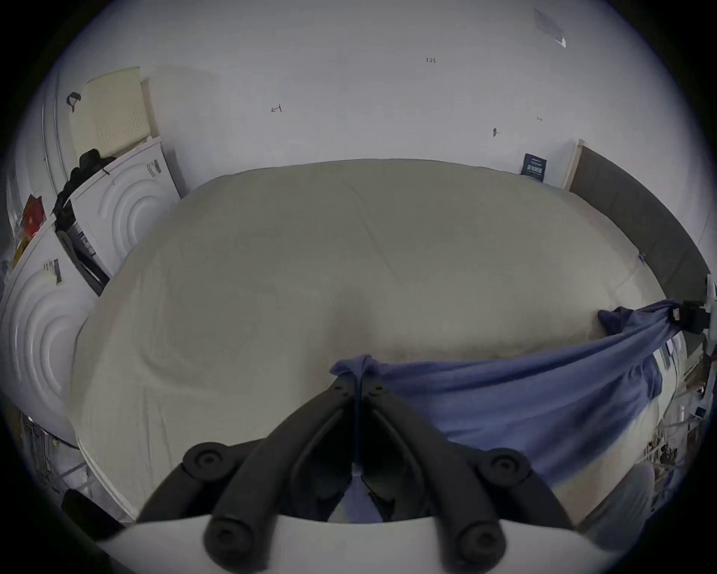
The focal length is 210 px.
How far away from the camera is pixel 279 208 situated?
0.468 meters

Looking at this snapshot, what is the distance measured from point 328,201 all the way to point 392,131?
570 millimetres

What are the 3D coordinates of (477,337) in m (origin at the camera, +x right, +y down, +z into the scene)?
(0.145, 0.061, 0.230)

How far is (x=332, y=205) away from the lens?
459 mm

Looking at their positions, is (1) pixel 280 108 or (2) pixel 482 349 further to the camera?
(1) pixel 280 108

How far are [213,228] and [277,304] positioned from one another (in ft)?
1.152

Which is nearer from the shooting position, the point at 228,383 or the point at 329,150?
the point at 228,383

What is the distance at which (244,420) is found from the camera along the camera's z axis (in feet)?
0.569

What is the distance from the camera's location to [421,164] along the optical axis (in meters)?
0.712

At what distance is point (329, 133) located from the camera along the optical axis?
74.0cm

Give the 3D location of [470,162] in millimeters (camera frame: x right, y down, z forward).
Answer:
(533, -598, 807)

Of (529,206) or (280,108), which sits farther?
(280,108)

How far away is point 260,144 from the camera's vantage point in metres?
0.748

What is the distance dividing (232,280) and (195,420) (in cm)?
22.1

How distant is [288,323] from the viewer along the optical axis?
25.4 centimetres

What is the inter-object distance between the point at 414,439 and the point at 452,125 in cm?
106.0

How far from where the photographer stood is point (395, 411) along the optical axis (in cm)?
7.6

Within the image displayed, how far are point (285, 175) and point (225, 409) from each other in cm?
73.4

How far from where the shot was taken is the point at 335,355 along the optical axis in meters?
0.225

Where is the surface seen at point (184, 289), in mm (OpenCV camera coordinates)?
(-322, 2, 304)

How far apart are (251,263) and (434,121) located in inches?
35.82

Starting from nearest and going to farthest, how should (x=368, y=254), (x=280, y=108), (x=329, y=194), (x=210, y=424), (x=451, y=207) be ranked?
1. (x=210, y=424)
2. (x=368, y=254)
3. (x=451, y=207)
4. (x=329, y=194)
5. (x=280, y=108)

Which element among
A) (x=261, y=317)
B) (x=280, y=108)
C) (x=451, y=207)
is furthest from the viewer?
(x=280, y=108)
